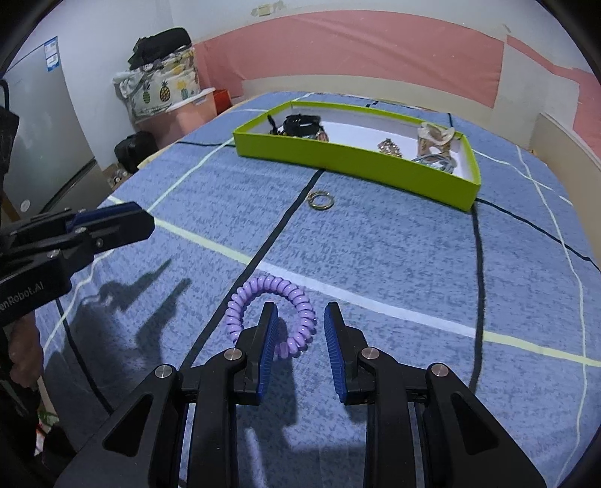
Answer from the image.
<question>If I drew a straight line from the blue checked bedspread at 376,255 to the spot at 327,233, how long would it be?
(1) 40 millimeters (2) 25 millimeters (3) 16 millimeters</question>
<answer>1</answer>
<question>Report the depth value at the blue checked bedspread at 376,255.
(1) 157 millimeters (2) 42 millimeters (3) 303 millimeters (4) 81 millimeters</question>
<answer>1</answer>
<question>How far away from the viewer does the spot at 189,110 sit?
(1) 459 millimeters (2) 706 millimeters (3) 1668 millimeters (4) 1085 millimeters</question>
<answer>4</answer>
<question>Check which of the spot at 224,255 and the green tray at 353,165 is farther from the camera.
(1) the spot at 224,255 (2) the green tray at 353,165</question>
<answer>2</answer>
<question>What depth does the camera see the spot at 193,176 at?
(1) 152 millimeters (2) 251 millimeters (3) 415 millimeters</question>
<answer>2</answer>
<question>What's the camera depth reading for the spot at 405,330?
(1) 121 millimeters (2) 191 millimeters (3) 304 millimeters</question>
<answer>1</answer>
